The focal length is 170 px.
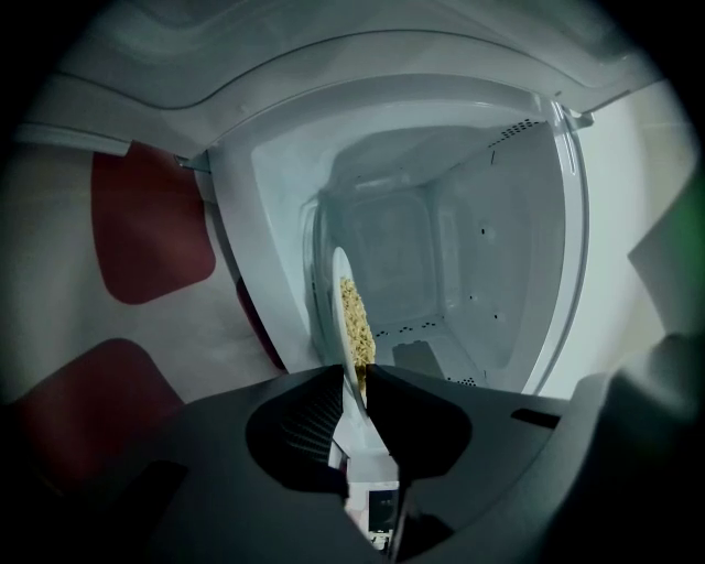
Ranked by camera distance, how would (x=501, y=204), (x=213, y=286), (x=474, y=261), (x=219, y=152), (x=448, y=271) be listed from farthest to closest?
(x=448, y=271)
(x=474, y=261)
(x=501, y=204)
(x=213, y=286)
(x=219, y=152)

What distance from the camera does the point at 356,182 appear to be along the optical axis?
0.23 meters

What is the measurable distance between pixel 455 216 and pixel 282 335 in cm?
27.2

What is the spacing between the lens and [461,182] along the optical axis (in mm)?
175

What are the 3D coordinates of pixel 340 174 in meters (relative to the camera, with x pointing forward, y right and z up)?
(0.172, -0.014, 0.123)

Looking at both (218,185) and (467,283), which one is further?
(467,283)

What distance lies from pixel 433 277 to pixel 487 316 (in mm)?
147

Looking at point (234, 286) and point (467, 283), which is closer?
point (234, 286)

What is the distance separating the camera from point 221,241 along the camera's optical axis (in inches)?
3.47

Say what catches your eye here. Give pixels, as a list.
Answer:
- food (356, 325)
- plate (337, 290)

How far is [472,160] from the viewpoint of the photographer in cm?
13.3

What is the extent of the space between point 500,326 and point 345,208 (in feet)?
0.99

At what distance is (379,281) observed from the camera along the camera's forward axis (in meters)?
0.33

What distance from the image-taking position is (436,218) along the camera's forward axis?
0.28 m

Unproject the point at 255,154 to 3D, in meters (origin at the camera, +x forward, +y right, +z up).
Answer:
(0.064, -0.049, 0.063)

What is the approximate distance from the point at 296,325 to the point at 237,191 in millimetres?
81

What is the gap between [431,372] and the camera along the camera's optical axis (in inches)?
8.65

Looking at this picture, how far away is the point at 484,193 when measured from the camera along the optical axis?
14.3 centimetres
